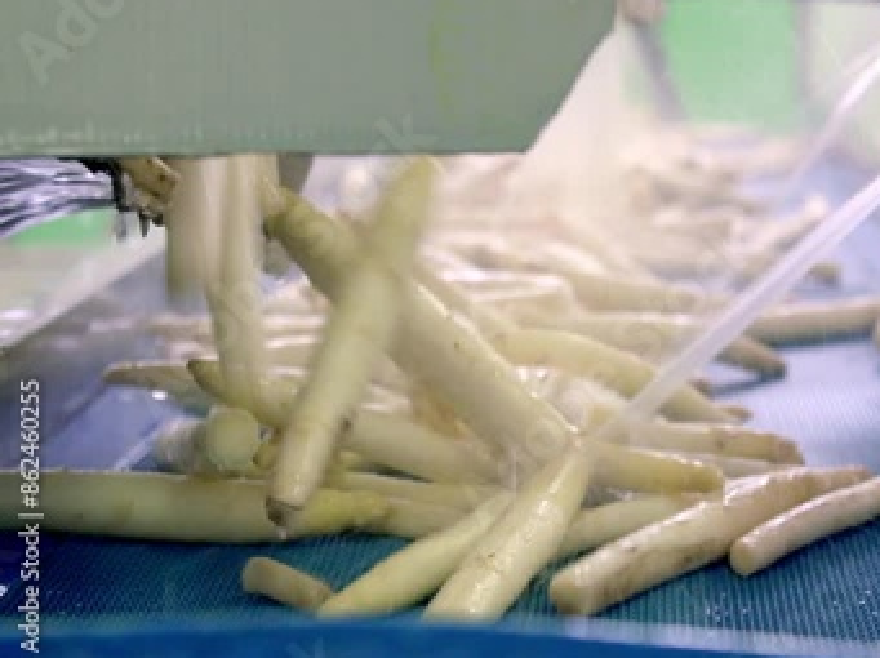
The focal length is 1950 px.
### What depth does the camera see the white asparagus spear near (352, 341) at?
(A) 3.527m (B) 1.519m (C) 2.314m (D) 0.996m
D

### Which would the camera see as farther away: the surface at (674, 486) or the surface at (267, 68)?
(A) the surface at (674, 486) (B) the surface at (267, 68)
A

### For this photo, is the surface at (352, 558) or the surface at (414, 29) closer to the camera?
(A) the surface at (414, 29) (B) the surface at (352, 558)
A

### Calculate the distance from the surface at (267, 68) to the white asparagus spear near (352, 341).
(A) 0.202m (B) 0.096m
A

